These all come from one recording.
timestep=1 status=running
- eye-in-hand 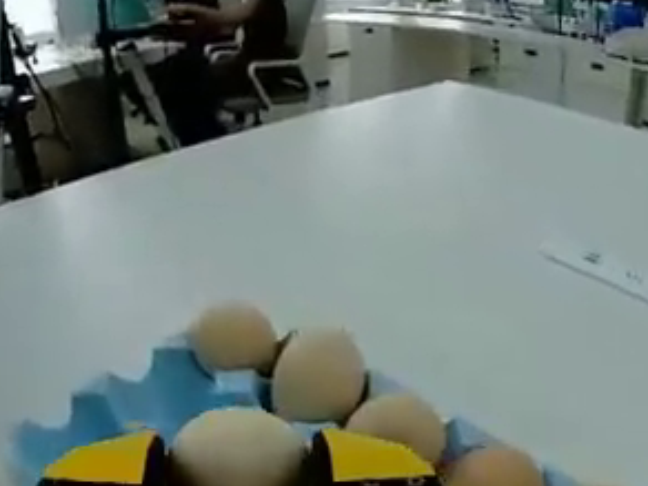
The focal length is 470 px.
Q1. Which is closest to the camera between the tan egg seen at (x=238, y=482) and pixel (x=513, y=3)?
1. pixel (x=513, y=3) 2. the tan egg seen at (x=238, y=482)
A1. 2

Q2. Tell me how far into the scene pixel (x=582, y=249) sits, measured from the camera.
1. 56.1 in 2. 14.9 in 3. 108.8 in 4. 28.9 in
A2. 2

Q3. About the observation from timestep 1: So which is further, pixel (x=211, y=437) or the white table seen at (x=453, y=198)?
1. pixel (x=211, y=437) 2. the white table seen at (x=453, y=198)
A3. 2

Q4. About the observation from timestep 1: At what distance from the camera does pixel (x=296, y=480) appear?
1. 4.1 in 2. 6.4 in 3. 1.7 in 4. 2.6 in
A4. 1

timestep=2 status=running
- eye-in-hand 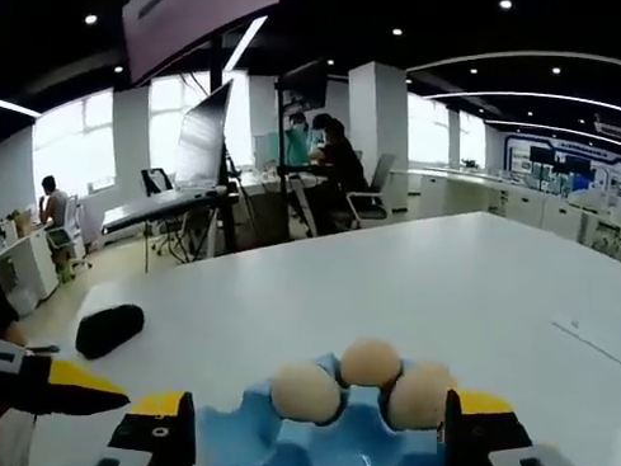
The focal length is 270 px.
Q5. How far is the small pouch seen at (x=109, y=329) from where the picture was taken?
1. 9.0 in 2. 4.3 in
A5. 1

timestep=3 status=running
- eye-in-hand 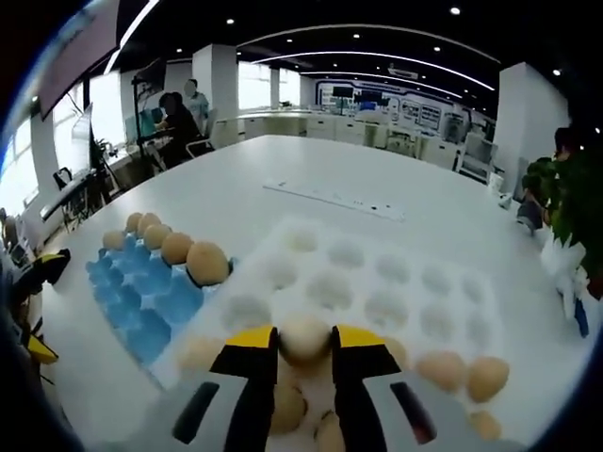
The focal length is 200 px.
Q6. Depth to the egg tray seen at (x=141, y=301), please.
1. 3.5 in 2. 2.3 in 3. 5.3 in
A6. 3

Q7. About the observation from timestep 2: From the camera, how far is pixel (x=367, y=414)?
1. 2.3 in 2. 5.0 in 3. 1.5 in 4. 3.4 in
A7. 2

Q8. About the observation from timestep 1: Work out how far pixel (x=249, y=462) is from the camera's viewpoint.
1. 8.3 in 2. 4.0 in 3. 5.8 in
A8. 2

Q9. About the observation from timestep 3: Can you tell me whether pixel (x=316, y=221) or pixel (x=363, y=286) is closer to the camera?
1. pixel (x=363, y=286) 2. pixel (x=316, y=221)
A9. 1

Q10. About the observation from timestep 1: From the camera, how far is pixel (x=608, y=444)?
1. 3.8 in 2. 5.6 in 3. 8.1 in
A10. 3

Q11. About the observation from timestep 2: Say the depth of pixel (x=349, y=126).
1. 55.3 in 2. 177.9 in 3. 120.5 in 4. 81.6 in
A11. 2

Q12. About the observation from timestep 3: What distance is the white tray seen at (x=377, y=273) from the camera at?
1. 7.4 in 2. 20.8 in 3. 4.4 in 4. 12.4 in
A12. 1

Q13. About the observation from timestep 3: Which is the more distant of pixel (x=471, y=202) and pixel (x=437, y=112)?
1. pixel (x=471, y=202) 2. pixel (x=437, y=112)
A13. 2

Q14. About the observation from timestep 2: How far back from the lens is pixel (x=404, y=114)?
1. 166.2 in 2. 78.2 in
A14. 1

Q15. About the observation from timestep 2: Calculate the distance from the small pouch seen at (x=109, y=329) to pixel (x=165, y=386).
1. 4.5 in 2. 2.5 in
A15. 1

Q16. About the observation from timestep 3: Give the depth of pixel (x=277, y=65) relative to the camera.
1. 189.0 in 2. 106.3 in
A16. 1

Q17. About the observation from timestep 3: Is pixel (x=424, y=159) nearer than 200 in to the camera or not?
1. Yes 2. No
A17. 1

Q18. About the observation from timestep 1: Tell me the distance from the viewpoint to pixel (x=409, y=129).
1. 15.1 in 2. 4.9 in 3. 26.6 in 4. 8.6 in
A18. 3

